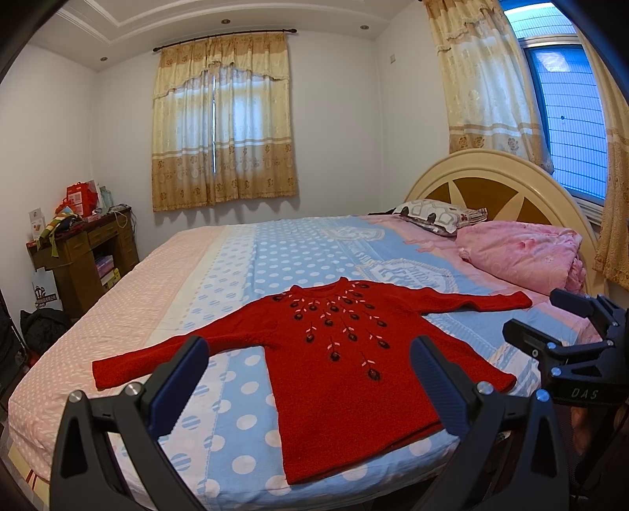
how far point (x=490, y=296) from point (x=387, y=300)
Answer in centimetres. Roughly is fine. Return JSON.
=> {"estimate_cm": 33}
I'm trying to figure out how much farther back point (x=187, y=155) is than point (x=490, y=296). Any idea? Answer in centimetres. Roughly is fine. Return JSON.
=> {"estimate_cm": 142}
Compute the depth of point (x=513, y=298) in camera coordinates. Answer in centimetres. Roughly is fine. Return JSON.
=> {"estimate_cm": 52}
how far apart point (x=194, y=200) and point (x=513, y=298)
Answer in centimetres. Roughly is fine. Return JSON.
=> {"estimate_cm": 251}
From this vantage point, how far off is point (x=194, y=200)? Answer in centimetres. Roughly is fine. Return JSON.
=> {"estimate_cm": 216}
